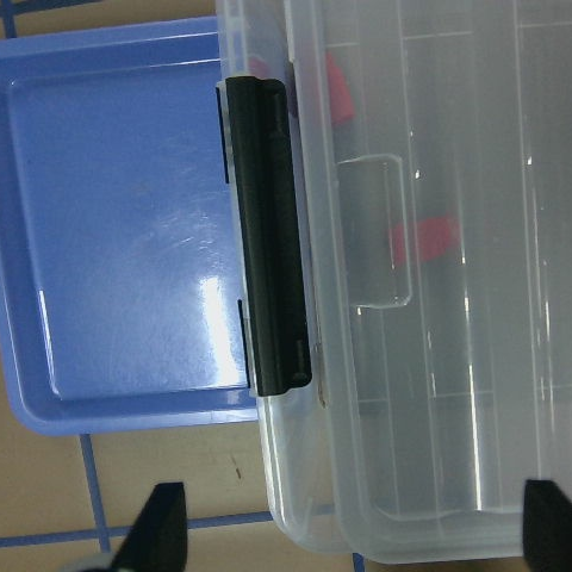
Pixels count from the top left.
Should the end effector go left or right so it's aligned with the latch at pixel [271, 238]? Use a full sentence.
To grasp the latch at pixel [271, 238], the jaws have to slide left.
Where does the latch at pixel [271, 238] lie vertically with respect to the gripper's line of approach, according to the wrist camera? Use a full sentence.
The TCP, moving up or down in the tool frame to center on the latch at pixel [271, 238], needs to go 69 millimetres up.
How far should the end effector advance along its axis to be level with the latch at pixel [271, 238]? Use a full sentence.
To be level with the latch at pixel [271, 238], the gripper must still advance 158 millimetres.
